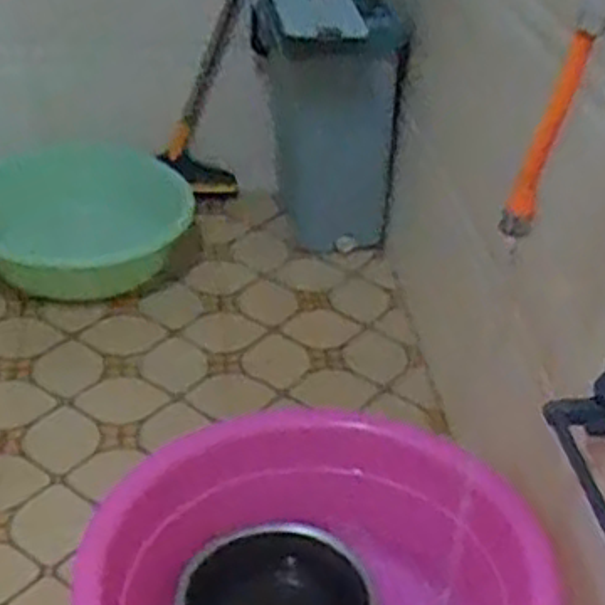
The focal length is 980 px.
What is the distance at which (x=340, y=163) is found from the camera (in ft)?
4.991

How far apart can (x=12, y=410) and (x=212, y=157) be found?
23.84 inches

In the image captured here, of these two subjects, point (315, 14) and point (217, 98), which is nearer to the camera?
point (315, 14)

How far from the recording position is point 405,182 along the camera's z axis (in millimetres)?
1457

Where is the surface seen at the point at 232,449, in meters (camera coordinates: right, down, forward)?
(-0.076, 0.160, 1.064)

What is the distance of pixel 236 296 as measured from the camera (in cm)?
154.7

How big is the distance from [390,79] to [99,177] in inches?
17.51

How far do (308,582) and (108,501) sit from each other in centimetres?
23.2

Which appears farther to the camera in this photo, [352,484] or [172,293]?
[172,293]

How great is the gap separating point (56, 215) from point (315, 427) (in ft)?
1.954

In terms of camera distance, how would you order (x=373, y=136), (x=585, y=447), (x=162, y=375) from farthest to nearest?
(x=373, y=136)
(x=162, y=375)
(x=585, y=447)

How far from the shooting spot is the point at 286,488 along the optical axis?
107.1 cm

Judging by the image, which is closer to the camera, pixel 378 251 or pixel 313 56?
pixel 313 56

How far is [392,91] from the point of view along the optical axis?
1.450m

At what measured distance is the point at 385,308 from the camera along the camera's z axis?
146.7 centimetres

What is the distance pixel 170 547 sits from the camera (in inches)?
40.12

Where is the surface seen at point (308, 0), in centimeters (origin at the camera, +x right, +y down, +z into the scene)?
(0.9, -40.9, 138.5)

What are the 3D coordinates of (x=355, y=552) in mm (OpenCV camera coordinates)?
(58, 272, 1051)

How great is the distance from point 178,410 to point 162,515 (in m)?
0.309

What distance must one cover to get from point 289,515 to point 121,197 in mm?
627

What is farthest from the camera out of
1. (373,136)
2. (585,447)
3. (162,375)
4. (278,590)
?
(373,136)

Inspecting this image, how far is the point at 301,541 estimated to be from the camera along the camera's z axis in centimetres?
106.0

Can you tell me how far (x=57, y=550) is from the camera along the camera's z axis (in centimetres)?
112.5
